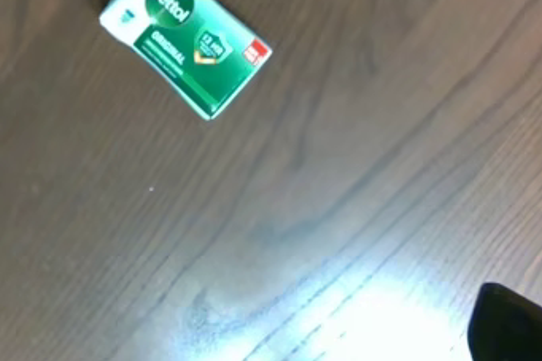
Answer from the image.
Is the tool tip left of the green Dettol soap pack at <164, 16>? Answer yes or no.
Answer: No.
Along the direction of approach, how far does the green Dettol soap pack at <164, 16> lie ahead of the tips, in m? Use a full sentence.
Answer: Projected onto the approach axis, the distance from the fingertips to the green Dettol soap pack at <164, 16> comes to 0.217m.
